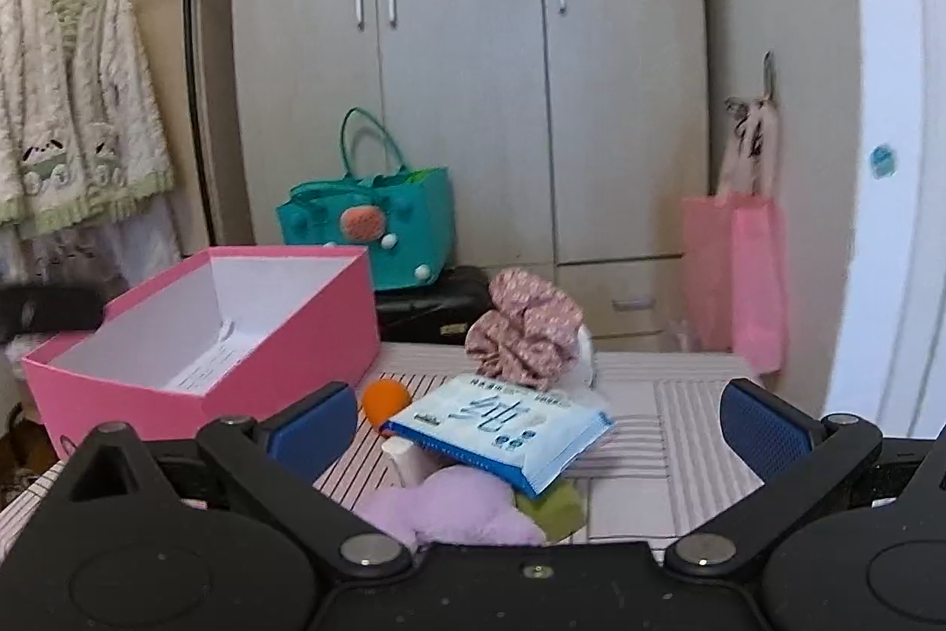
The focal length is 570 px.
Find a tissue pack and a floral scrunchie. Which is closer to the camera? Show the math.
Tissue pack: at (499, 429), depth ≈ 33.1 cm
Floral scrunchie: at (526, 330), depth ≈ 39.7 cm
Comparison: 33.1 < 39.7
Answer: tissue pack
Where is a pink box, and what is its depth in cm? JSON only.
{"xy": [241, 334], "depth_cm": 57.4}
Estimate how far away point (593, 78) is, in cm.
114.9
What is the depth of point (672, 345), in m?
1.260
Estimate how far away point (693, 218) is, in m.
1.034
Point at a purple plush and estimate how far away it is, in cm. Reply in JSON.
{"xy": [454, 512], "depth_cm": 28.9}
